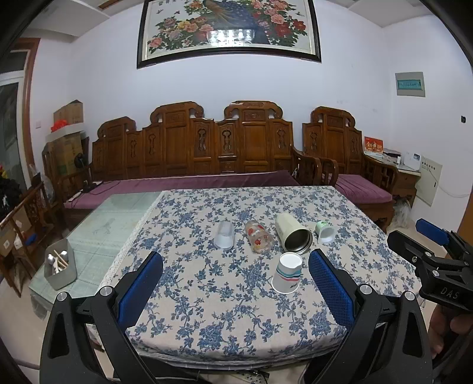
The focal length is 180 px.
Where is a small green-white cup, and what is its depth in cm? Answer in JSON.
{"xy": [324, 232], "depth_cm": 53.6}
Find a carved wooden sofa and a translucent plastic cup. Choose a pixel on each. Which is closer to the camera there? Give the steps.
Carved wooden sofa: pixel (192, 147), depth ≈ 156.9 cm
Translucent plastic cup: pixel (224, 234), depth ≈ 53.7 cm
Compare the depths: 53.7 < 156.9
Closer: translucent plastic cup
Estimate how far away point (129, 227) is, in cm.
65.1
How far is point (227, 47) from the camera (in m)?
1.252
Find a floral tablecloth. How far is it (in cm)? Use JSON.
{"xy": [224, 301], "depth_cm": 37.6}
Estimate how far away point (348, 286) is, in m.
0.070
